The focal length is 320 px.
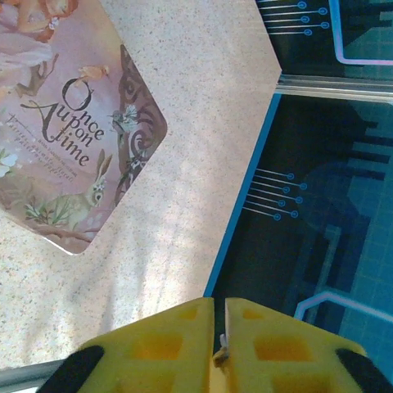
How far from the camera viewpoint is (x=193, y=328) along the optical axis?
0.232 feet

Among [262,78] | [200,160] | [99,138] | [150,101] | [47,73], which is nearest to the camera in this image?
[47,73]

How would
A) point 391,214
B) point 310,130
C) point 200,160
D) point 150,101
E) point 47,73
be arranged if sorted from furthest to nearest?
point 310,130, point 391,214, point 200,160, point 150,101, point 47,73

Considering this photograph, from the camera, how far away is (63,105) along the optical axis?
0.871 ft

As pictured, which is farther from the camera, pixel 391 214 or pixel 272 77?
pixel 272 77

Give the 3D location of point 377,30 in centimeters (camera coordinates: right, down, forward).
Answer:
(36.2, -33.1, 60.9)

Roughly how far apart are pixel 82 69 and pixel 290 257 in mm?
618

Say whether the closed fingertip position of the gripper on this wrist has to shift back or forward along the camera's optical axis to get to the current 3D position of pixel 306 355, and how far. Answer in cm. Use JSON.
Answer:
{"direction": "back", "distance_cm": 3.2}

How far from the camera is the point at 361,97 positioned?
0.764m

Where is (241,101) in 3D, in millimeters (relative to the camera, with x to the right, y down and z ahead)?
(96, -205, 682)

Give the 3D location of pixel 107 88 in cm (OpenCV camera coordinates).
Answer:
(-8.1, -9.9, 29.6)

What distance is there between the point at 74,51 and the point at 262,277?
2.092 feet

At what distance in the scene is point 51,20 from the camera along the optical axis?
0.240 m

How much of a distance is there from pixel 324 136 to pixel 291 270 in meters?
0.347

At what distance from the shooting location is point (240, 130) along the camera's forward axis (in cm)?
70.8

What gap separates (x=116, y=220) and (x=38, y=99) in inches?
9.39

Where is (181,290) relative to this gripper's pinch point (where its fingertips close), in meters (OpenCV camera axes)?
(-0.037, 0.160, 0.564)

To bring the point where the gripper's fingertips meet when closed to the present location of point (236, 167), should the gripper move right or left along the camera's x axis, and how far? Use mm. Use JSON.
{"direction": "right", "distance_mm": 85}

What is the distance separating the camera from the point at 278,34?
2.374 ft

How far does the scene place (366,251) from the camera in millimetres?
668

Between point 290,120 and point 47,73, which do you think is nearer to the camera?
point 47,73

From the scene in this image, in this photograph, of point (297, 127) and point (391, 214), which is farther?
point (297, 127)

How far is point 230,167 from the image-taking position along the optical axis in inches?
28.01

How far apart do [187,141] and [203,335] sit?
0.508 metres

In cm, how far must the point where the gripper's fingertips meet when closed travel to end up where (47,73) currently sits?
23.5

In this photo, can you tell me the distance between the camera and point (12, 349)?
37.3cm

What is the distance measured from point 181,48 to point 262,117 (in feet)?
1.161
